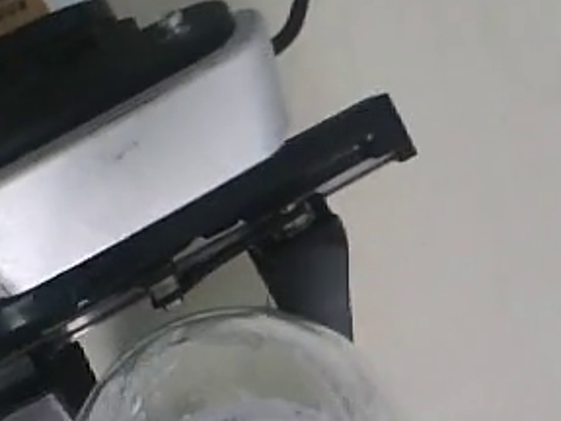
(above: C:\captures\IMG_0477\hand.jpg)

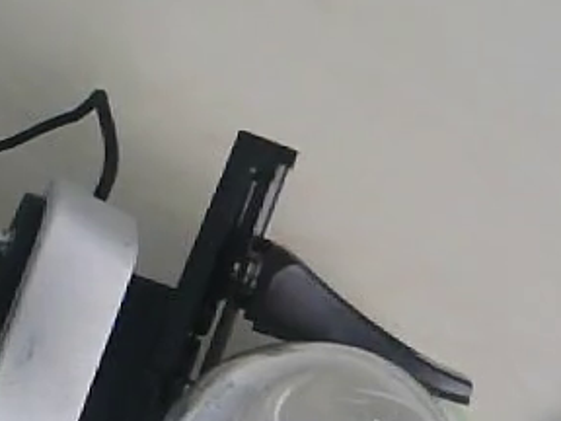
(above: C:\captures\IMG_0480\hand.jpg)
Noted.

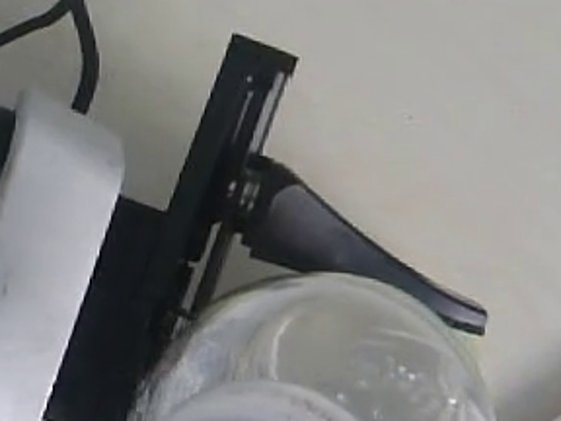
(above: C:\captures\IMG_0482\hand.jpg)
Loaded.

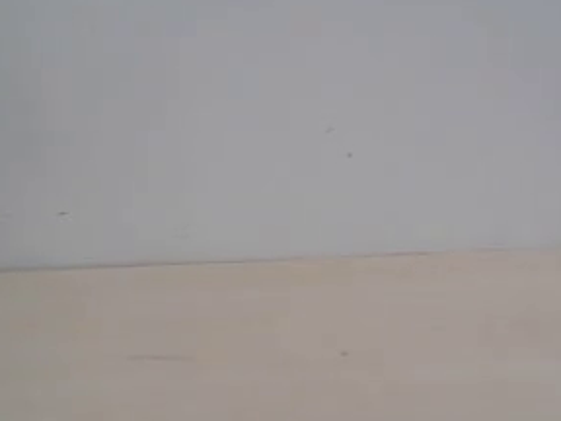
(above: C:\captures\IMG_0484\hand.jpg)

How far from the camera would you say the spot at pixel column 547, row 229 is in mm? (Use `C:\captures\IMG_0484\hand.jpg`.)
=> 731 mm
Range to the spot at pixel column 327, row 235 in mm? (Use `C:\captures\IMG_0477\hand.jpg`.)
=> 249 mm
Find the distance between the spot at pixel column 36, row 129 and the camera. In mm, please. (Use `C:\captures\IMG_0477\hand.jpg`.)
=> 174 mm
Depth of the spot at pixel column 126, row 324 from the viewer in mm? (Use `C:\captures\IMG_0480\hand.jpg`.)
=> 268 mm
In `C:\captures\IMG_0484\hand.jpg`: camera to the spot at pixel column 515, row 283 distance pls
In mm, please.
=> 685 mm
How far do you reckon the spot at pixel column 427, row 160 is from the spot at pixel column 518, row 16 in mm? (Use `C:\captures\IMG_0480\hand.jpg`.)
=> 65 mm
